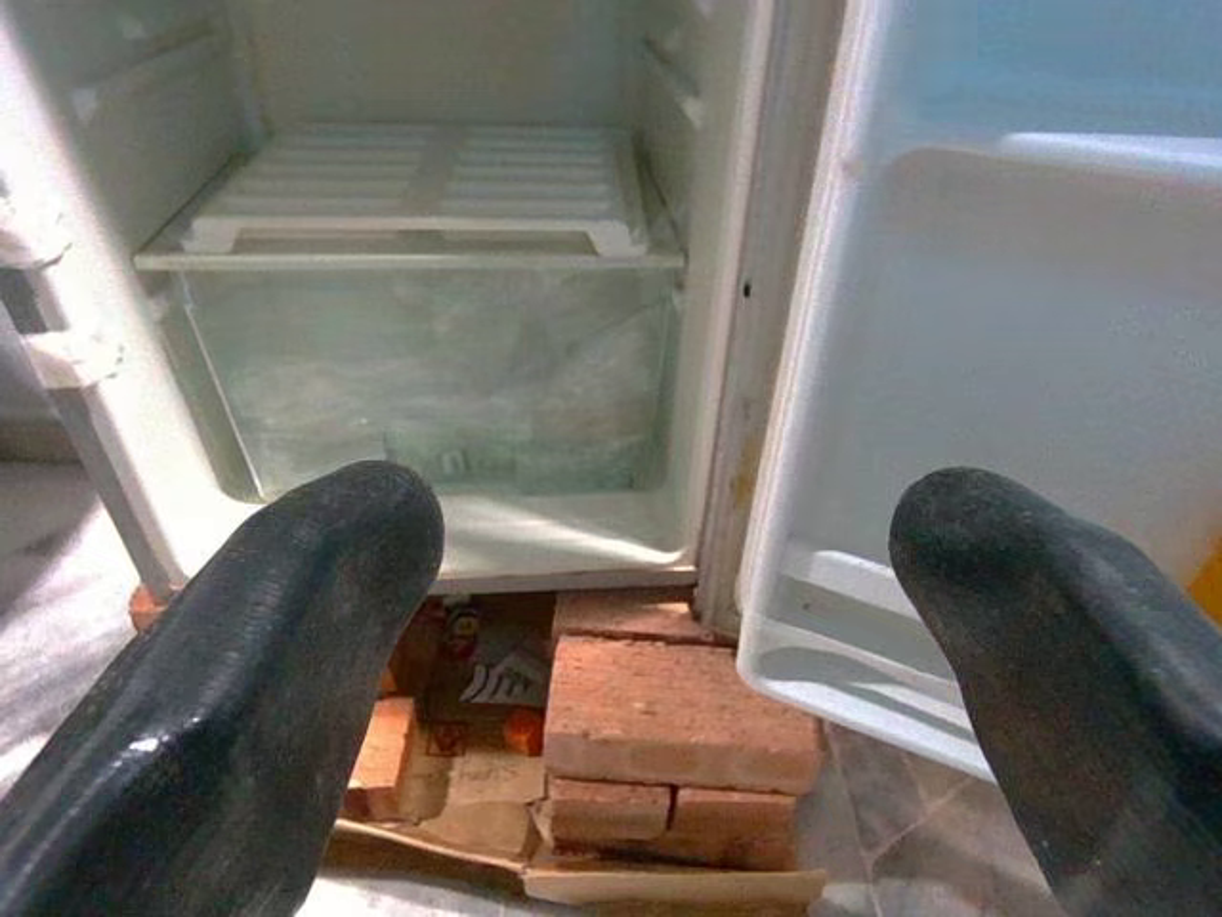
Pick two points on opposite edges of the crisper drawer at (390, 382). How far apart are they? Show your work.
True span ≈ 35.5 cm
Endpoints: (217, 384), (667, 380)
Span in pixels = √((667 - 217)² + (384 - 380)²) = 450 px
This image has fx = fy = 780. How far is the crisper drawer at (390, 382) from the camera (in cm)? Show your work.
Distance from the camera = focal length × true span / span in pixels = 780 × 35.5 / 450 = 61.5 cm
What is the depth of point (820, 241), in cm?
33.7
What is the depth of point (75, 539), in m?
0.982
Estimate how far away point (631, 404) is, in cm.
65.6
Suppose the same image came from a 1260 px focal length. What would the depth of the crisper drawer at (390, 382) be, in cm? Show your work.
Distance from the camera = focal length × true span / span in pixels = 1260 × 35.5 / 450 = 99.4 cm
